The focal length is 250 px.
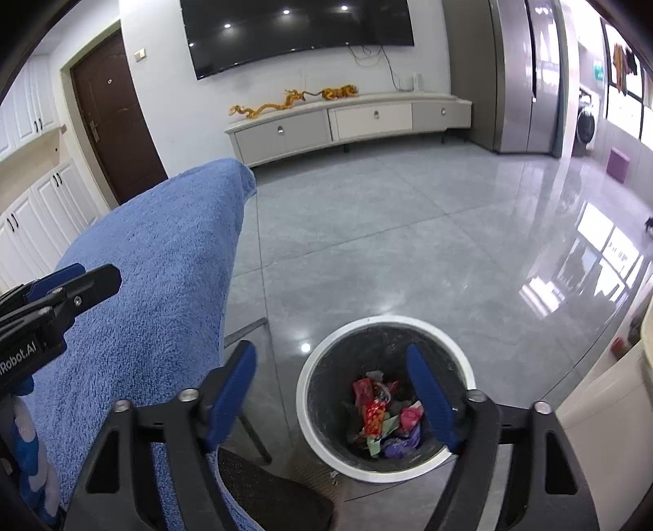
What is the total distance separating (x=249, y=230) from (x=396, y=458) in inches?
41.61

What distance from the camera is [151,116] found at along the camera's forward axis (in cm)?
114.8

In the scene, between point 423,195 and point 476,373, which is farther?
point 423,195

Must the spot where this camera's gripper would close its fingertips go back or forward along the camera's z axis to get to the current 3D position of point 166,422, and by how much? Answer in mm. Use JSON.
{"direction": "back", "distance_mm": 73}

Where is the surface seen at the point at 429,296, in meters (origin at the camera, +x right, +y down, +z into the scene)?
(0.288, 0.053, 0.709)

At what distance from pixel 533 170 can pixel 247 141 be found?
6.572ft

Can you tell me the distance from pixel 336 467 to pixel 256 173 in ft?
5.814

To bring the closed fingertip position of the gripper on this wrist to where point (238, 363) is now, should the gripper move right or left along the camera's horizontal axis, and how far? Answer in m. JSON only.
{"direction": "left", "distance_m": 0.039}

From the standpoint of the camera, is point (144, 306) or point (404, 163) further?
point (404, 163)

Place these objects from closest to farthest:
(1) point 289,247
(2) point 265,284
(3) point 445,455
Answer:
(3) point 445,455
(2) point 265,284
(1) point 289,247

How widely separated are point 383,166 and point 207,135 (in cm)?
123.5

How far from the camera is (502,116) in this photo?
1.206 meters

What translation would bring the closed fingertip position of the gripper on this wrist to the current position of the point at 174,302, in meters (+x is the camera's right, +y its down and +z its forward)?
(-0.134, -0.016, 0.052)

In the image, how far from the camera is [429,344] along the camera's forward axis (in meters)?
0.356

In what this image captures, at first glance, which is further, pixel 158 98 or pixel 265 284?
pixel 158 98

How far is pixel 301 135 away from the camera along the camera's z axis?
137.9cm

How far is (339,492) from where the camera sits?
0.359m

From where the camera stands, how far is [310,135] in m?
1.397

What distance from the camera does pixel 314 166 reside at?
5.027 feet

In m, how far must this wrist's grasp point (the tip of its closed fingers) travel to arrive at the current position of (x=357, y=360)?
0.318

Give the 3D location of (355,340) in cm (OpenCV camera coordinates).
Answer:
(3.6, 9.7, 38.7)

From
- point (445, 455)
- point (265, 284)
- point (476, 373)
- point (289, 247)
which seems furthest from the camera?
point (289, 247)

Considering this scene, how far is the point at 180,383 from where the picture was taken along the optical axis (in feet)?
0.462

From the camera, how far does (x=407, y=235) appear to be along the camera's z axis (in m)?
0.913

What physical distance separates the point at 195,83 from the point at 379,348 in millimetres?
1872

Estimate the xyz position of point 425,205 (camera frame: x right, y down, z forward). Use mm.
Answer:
(419, -327, 1043)

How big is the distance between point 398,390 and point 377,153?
61.28 inches
